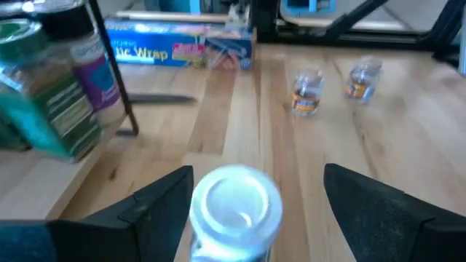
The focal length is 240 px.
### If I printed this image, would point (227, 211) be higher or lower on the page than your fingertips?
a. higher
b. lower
b

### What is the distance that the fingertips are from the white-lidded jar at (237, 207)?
0.7 inches

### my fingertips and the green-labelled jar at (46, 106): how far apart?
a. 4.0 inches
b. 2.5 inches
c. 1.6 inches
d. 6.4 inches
d

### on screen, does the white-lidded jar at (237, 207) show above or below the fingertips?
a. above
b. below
b

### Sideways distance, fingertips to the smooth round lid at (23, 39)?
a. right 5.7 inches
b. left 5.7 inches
b

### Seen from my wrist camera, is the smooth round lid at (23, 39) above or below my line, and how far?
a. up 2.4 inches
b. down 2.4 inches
a

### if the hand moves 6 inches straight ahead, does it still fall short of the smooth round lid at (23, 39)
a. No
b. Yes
a

